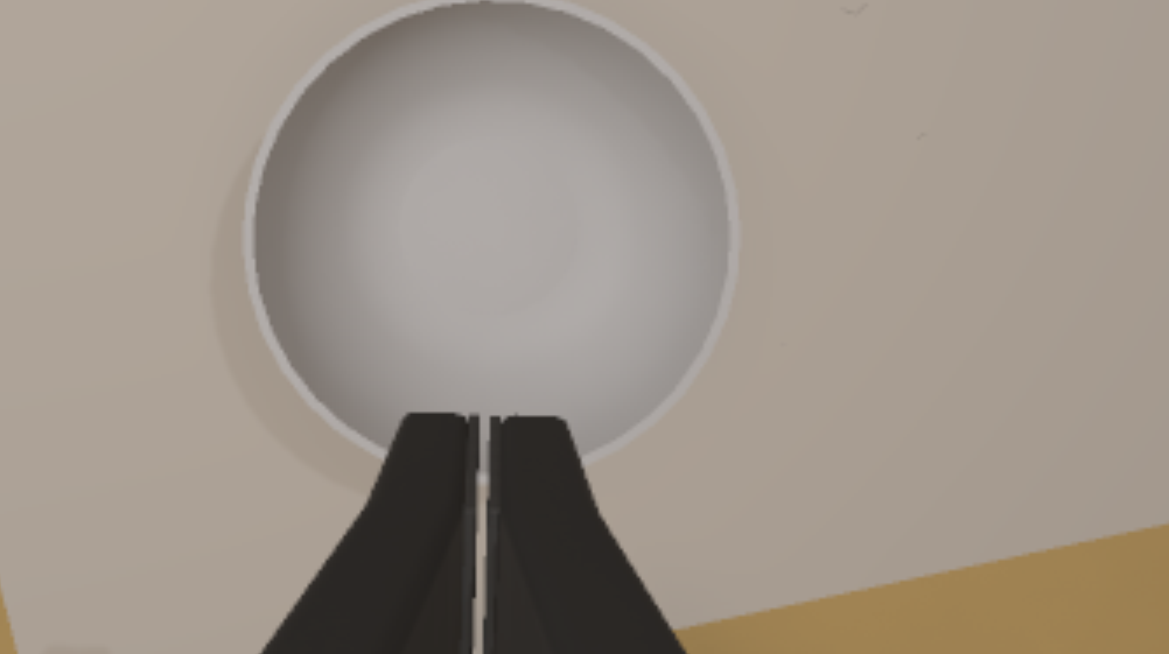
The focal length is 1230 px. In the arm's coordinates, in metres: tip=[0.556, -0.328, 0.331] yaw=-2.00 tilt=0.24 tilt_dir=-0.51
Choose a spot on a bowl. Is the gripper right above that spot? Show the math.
Bowl: pixel (491, 225)
Where the gripper would land: (472, 231)
Offset right in the image: about 0.007 m
Offset up in the image: about 0.002 m
Image right, in the arm's axes = (cos(yaw), sin(yaw)) = (cos(-2.00), sin(-2.00)) = (-0.416, -0.909)
Image up, in the arm's axes = (-sin(yaw), cos(yaw)) = (0.909, -0.416)
Move = offset right * image right + offset up * image up = 0.007 * (-0.416, -0.909) + 0.002 * (0.909, -0.416) = (-0.001, -0.007) m
New position = tip + move = (0.556, -0.328) + (-0.001, -0.007) = (0.555, -0.335) m
Distance to move = sqrt((-0.001)^2 + (-0.007)^2) = 0.007 m
Lined up (within 0.02 m)? 0.007 < 0.02, so yes
